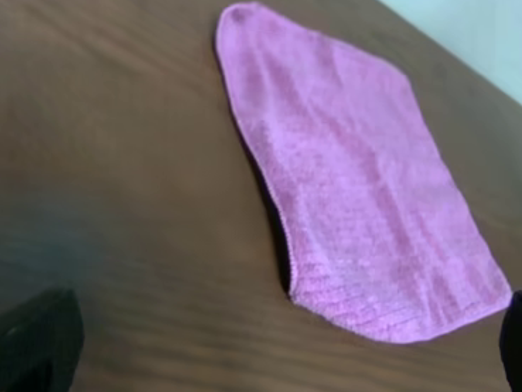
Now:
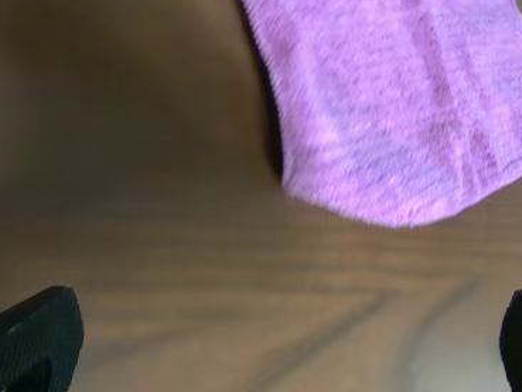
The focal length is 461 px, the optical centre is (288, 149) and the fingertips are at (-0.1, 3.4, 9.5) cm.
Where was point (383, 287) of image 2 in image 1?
out of view
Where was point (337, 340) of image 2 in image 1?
out of view
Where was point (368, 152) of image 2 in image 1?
[351, 277]
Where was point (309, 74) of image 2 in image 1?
[305, 218]
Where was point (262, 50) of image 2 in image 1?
[273, 198]
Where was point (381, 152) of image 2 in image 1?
[361, 279]
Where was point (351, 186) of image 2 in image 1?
[340, 296]
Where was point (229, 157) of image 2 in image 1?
[252, 270]
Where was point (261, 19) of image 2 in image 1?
[271, 180]
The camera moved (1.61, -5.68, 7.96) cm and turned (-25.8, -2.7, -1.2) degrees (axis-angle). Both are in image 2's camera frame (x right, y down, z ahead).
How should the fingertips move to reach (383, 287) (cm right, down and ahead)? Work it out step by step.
Same point in image 1: out of view, so can't triangulate
Depth by eye ≈ 24.0 cm
Right of the camera = (x − centre x) × depth ÷ focal length = (383 − 288) × 24.0 ÷ 461 = 4.9 cm
Down from the camera = (y − centre y) × depth ÷ focal length = (287 − 149) × 24.0 ÷ 461 = 7.2 cm
Offset = (right, down, depth) − fingertips = (4.9, 7.2, 24.0) − (-0.1, 3.4, 9.5) = (5.0, 3.8, 14.5) cm
Between the fingers? no
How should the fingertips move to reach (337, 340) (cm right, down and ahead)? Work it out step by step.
Same point in image 1: out of view, so can't triangulate
Depth by eye ≈ 21.6 cm
Right of the camera = (x − centre x) × depth ÷ focal length = (337 − 288) × 21.6 ÷ 461 = 2.3 cm
Down from the camera = (y − centre y) × depth ÷ focal length = (340 − 149) × 21.6 ÷ 461 = 8.9 cm
Offset = (right, down, depth) − fingertips = (2.3, 8.9, 21.6) − (-0.1, 3.4, 9.5) = (2.4, 5.5, 12.1) cm
Between the fingers? no
